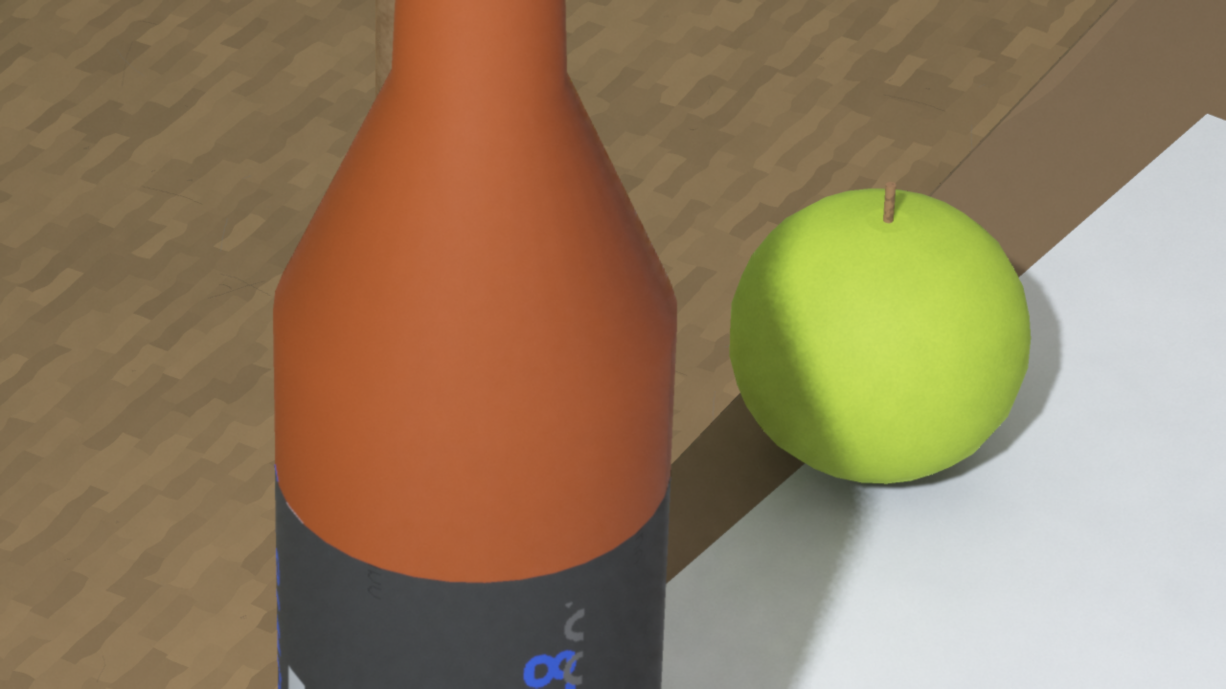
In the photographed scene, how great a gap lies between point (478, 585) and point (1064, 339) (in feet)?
1.187

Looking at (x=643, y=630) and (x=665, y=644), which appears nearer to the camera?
(x=643, y=630)

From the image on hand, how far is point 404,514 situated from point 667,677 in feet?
0.762

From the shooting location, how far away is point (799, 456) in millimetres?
1150

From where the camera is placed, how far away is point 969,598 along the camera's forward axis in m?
1.130

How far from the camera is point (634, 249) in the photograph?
0.882m

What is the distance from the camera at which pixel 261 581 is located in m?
2.202

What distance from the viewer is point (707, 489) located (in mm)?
1165

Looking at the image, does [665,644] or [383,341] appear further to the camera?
[665,644]

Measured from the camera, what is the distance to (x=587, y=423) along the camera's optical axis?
2.868ft

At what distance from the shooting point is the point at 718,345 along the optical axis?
236.6 cm

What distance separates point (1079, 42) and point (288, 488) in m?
0.490

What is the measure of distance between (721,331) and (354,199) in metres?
1.509

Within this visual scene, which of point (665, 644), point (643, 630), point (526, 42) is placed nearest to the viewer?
point (526, 42)

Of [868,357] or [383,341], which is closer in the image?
[383,341]

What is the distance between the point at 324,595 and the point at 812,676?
226 millimetres

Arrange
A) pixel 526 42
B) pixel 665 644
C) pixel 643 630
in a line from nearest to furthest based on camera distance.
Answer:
1. pixel 526 42
2. pixel 643 630
3. pixel 665 644

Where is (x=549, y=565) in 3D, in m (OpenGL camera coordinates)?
(-0.012, -0.041, -0.889)

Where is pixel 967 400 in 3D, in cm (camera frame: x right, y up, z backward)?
(8.4, -1.3, -113.2)

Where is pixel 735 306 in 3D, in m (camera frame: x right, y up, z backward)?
(0.029, 0.009, -1.153)

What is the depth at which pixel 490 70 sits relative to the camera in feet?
2.785

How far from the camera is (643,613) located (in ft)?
3.007
